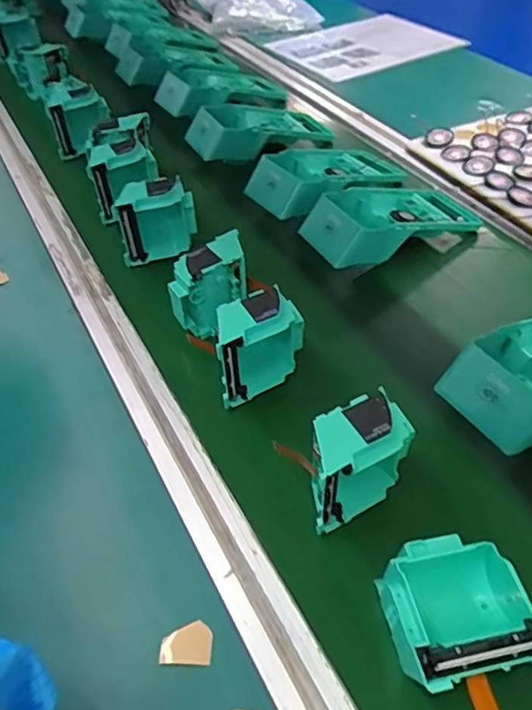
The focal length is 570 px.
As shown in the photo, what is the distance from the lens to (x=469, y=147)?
2.290 ft

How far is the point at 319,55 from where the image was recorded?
991 millimetres

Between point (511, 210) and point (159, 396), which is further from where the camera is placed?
point (511, 210)

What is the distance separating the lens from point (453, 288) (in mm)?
565

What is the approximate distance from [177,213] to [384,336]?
0.797 feet

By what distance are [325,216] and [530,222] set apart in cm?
22.6

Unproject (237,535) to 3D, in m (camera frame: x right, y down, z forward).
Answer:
(-0.020, 0.122, 0.383)

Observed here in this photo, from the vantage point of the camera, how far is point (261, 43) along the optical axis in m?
1.038

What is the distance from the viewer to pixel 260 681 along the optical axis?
31.9 centimetres

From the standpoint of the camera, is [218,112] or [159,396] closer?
[159,396]

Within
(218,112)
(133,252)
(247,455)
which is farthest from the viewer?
(218,112)

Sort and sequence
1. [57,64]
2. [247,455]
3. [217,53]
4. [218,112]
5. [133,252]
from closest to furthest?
1. [247,455]
2. [133,252]
3. [218,112]
4. [57,64]
5. [217,53]

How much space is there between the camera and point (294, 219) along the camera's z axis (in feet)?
2.005

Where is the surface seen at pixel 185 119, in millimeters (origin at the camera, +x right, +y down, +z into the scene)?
(-108, -313, 755)

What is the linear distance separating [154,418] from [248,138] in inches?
16.66

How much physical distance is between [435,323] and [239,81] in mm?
556

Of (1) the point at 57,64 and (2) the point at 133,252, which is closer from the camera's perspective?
(2) the point at 133,252

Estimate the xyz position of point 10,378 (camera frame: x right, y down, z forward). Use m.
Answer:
(-0.233, 0.021, 0.518)

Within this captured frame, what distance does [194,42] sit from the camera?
3.302 feet

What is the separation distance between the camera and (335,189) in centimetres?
58.8

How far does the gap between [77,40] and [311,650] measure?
1.060m

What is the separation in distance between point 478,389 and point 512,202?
0.987ft

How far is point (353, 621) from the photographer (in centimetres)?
35.1
